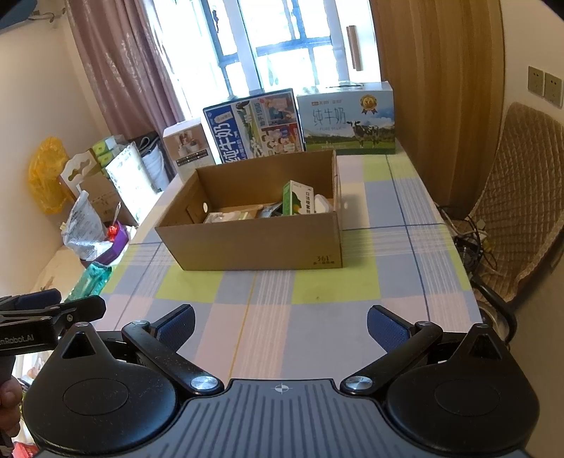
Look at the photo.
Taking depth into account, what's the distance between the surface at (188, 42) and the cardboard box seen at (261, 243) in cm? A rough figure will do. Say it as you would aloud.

two hundred ninety centimetres

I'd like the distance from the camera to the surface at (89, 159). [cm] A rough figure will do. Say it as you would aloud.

one hundred thirty-three centimetres

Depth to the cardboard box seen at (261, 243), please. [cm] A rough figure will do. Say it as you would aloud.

forty-four centimetres

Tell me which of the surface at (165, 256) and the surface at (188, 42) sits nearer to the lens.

the surface at (165, 256)

